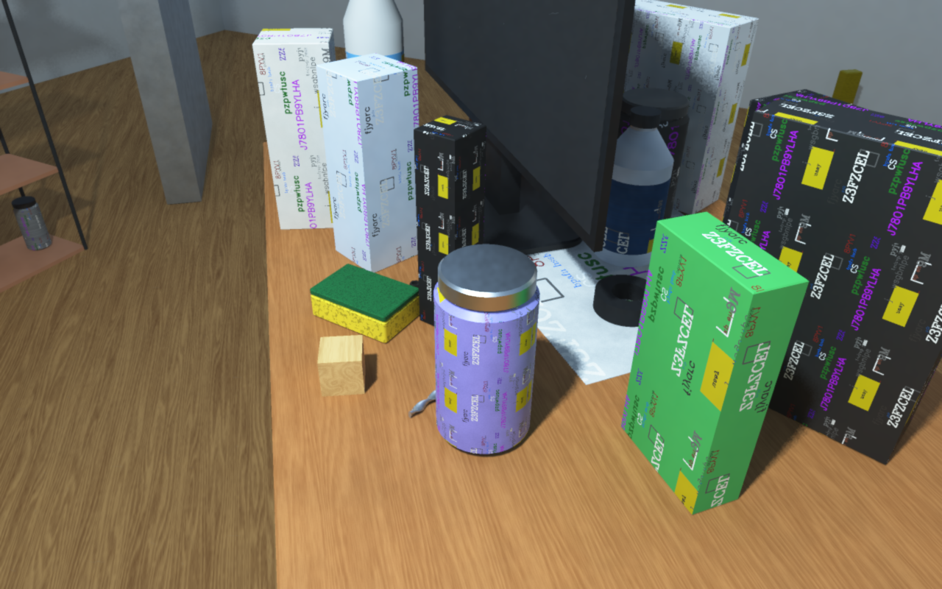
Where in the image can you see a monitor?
(537, 109)

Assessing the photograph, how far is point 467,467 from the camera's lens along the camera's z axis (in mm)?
511

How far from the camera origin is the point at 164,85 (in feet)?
7.04

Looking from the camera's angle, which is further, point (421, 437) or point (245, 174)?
point (245, 174)

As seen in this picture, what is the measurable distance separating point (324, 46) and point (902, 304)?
1.833ft

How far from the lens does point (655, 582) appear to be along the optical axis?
43.5 centimetres

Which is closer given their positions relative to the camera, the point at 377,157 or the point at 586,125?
the point at 586,125

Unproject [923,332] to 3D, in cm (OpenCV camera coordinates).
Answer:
(29.8, 2.5, 46.2)

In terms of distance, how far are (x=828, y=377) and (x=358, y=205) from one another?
444mm

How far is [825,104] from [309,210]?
0.53 m

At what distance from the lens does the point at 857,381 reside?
50.6 cm

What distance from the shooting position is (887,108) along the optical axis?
3.01m

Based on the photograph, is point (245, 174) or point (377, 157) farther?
point (245, 174)

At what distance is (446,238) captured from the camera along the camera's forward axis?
23.45 inches

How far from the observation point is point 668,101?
29.63 inches

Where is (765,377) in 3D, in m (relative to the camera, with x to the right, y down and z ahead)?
(0.178, 0.050, 0.424)

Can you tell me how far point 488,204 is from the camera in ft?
2.80

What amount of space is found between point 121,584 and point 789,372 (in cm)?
111.8
